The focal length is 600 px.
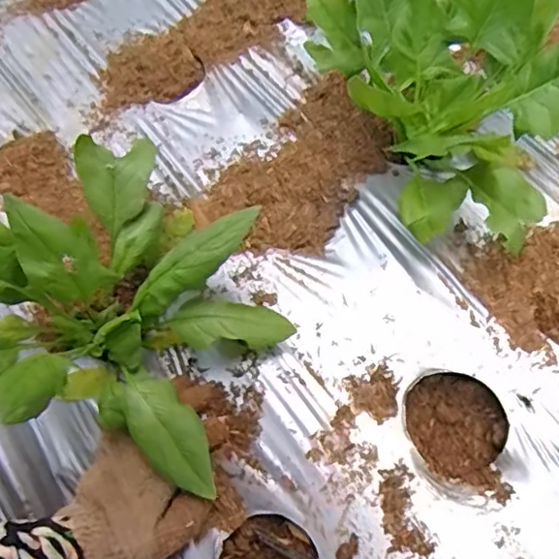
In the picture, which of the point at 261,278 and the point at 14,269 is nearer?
the point at 14,269

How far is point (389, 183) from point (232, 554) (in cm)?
34.9

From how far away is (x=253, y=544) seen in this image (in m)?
0.469

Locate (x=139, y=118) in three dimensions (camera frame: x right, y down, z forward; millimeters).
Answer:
(-144, -162, 624)

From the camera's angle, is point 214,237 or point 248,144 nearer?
point 214,237

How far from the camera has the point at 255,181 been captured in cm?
56.9

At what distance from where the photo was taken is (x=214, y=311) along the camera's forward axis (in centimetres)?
46.4

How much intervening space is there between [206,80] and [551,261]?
0.370 m

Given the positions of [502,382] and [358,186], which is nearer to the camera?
[502,382]

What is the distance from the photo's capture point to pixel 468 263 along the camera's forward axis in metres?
0.519

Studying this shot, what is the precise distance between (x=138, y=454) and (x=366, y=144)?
34.1 centimetres

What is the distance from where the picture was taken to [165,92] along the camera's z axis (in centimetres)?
63.3

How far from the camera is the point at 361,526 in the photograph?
0.438m

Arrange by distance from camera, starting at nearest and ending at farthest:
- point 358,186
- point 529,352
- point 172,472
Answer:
point 172,472 → point 529,352 → point 358,186

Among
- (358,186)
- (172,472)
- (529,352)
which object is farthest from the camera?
(358,186)

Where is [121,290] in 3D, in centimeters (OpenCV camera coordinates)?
(-14.0, 1.0, 52.2)

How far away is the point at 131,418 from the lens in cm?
44.1

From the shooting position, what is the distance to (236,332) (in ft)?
1.517

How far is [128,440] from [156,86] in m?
0.368

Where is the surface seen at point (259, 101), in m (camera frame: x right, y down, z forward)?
(-0.022, -0.175, 0.620)

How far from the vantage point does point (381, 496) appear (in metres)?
0.444

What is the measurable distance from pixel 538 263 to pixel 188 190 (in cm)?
31.3

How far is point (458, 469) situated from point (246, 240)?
0.858 feet
